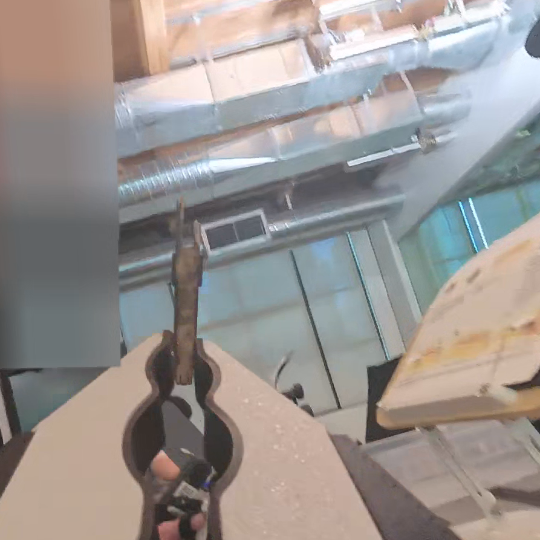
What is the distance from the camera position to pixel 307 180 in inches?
208.74

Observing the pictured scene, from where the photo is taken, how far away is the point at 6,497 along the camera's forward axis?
2.61 inches

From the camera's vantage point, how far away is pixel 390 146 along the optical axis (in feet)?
15.364

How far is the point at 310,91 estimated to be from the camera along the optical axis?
360.0 centimetres

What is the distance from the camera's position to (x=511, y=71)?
13.550 ft

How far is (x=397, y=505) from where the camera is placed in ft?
0.254

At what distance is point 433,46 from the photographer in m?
3.695

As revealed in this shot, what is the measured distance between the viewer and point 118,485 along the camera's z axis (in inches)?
2.85

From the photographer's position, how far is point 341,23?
3.671m
